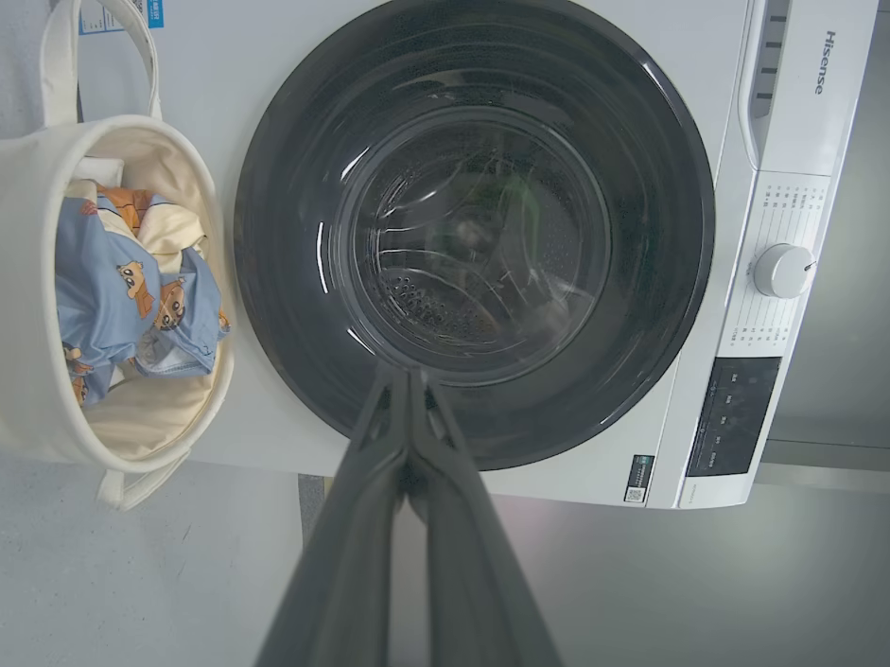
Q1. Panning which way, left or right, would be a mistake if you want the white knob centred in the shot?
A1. left

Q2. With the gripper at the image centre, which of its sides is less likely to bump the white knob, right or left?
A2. left

